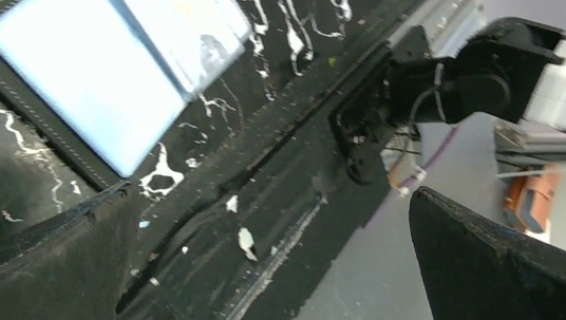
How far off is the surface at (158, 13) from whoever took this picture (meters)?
0.257 m, roughly.
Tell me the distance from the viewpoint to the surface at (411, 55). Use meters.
The depth is 0.487 m.
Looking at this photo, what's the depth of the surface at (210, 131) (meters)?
Around 0.300 m.
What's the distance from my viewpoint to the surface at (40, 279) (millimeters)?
The depth is 90 mm.
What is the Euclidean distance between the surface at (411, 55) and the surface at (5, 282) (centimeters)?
It's about 46.9 cm.
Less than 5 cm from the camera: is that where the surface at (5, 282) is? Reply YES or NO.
NO
